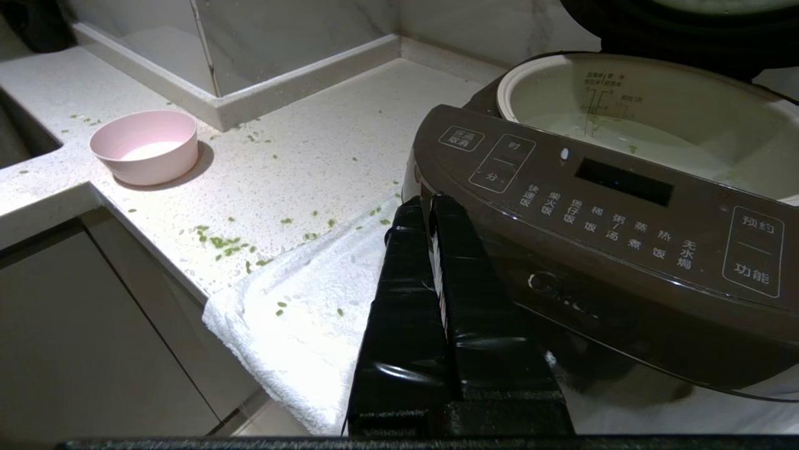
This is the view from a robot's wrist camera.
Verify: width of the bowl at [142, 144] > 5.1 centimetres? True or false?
True.
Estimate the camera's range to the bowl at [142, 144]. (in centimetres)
54.6 centimetres.
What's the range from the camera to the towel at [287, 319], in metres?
0.355 metres.
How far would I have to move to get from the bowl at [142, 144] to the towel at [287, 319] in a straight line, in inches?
14.6 inches.
